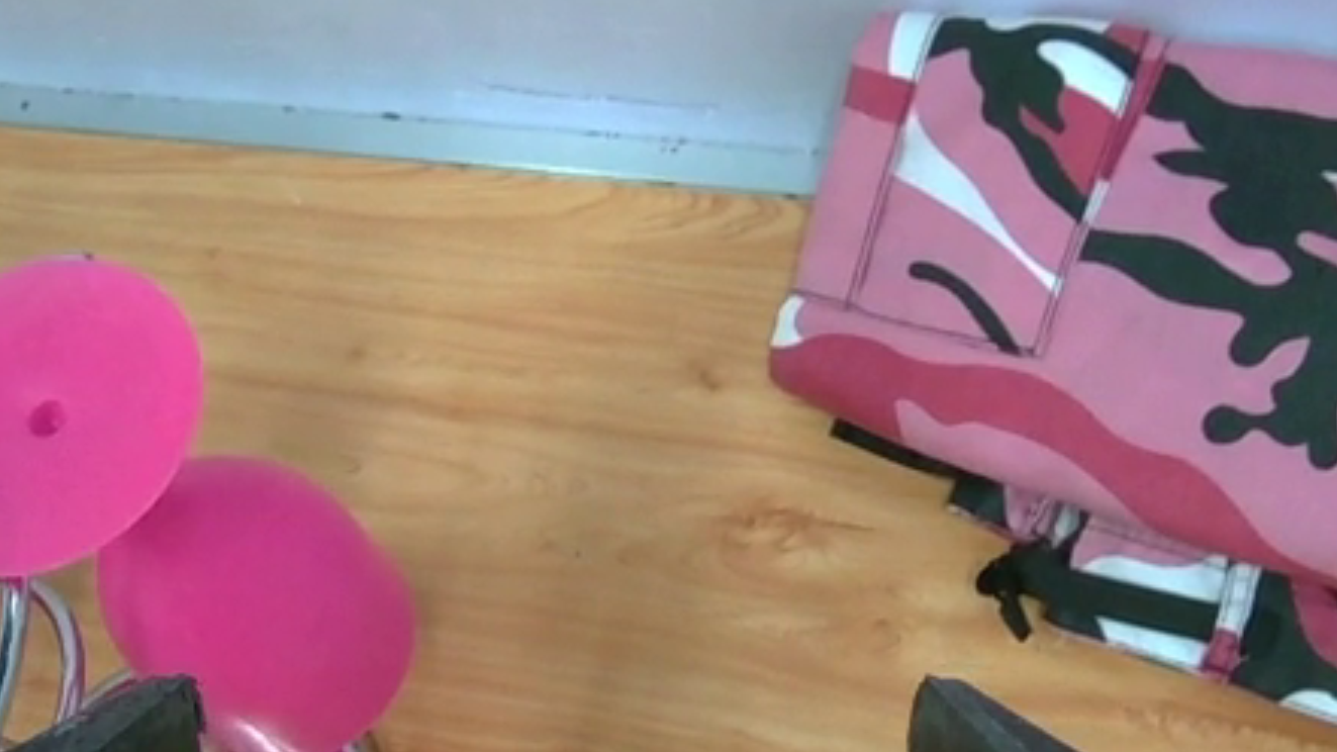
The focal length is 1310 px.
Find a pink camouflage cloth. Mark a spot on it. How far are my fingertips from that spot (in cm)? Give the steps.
Where the fingertips would meet: pixel (551, 710), depth ≈ 14.9 cm
Pink camouflage cloth: pixel (1235, 295), depth ≈ 42.3 cm
Forward = object depth − fingertip depth = 42.3 − 14.9 = 27.4 cm
Right of the fingertips ≈ 21.2 cm
Down from the fingertips ≈ -9.9 cm
Straight-line distance = √(forward² + right² + down²) = √(27.4² + 21.2² + (-9.9)²) = 36.0 cm
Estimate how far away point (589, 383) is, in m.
0.533
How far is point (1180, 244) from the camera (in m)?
0.431
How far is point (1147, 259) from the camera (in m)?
0.433
